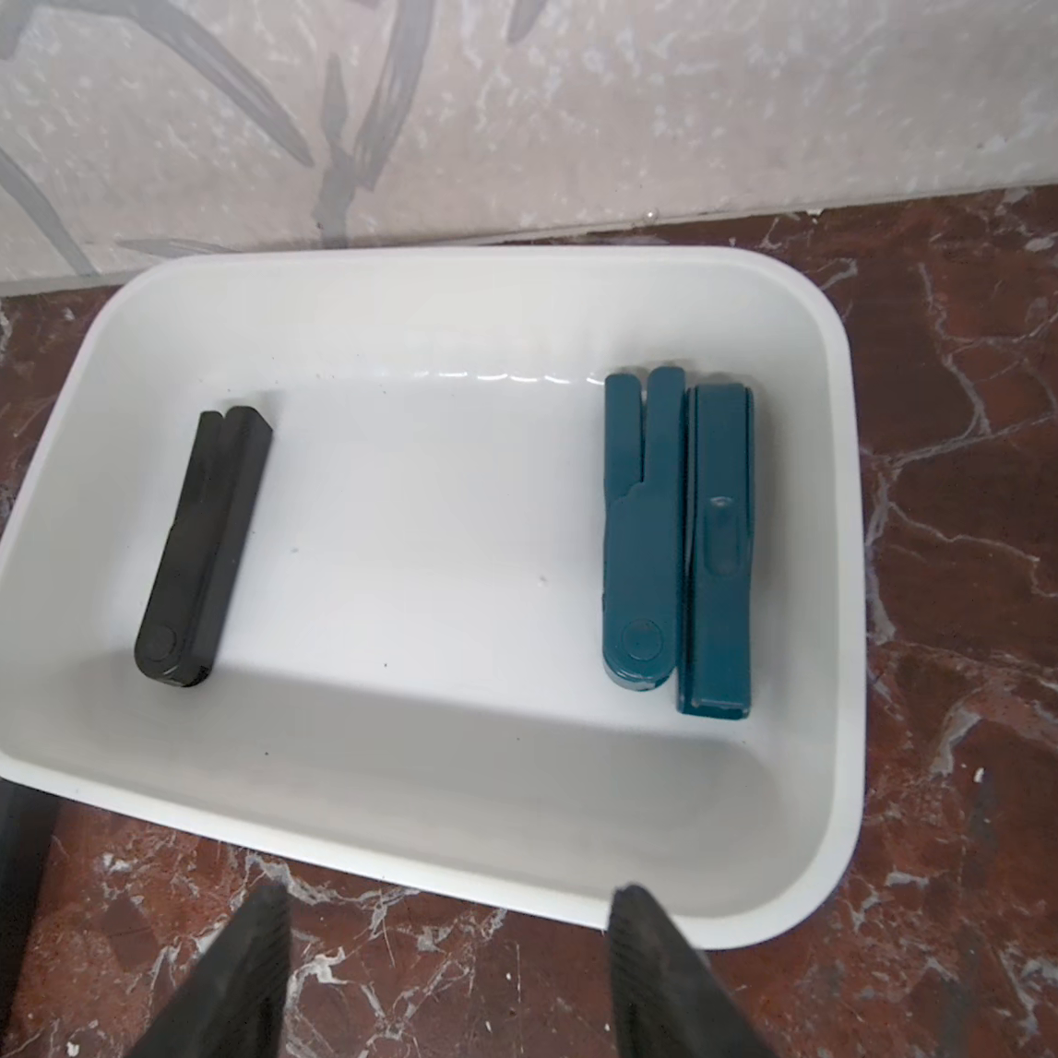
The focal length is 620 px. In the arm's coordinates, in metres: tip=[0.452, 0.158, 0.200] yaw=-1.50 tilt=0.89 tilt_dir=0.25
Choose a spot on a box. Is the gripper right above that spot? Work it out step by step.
Box: at (418, 554)
Going straight down, the gripper lands at: (522, 876)
Error right in the picture: about -0.055 m
Error up in the picture: about 0.136 m
Picture right, in the arm's axes = (cos(yaw), sin(yaw)) = (cos(-1.50), sin(-1.50)) = (0.071, -0.997)
Picture up, in the arm's axes = (-sin(yaw), cos(yaw)) = (0.997, 0.071)
Move = error right * picture right + error up * picture up = -0.055 * (0.071, -0.997) + 0.136 * (0.997, 0.071) = (0.132, 0.064) m
Goal = tip + move = (0.452, 0.158) + (0.132, 0.064) = (0.584, 0.222) m
Length of the move = sqrt(0.132^2 + 0.064^2) = 0.147 m
Lined up (within 0.02 m)? 0.147 >= 0.02, so no
